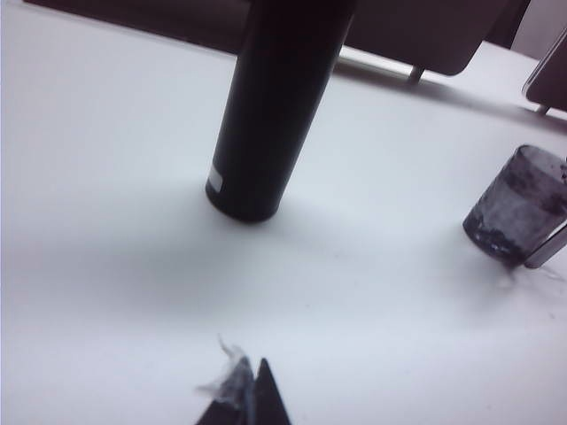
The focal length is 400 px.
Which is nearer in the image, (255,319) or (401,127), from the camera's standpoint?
(255,319)

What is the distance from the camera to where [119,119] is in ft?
1.232

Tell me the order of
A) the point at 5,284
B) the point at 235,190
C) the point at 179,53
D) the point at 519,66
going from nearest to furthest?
1. the point at 5,284
2. the point at 235,190
3. the point at 179,53
4. the point at 519,66

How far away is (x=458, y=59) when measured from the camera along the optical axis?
2.759 feet

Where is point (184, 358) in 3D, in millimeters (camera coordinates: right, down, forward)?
(-58, 79, 222)

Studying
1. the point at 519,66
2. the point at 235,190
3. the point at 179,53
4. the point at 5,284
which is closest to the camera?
the point at 5,284

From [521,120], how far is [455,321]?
0.743 metres

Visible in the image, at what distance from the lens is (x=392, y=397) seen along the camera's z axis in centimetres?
24.6

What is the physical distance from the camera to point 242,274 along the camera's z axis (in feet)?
0.924

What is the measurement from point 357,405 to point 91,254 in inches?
7.30

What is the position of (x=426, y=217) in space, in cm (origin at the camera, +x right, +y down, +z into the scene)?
(14.4, 0.4, 42.8)

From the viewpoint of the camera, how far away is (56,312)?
21.7 centimetres

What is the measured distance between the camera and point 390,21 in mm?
746

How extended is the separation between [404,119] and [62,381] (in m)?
0.584

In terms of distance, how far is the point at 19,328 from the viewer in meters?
0.205

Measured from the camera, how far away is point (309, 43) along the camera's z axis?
0.792 ft

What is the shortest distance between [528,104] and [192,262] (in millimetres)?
1082

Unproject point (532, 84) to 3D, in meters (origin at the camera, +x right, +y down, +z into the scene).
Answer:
(0.562, -0.301, 0.942)

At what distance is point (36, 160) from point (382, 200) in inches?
12.27

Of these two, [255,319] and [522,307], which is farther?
[522,307]

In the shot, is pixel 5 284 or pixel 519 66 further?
pixel 519 66

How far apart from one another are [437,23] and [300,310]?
70.9cm

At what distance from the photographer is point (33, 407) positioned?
18.0cm
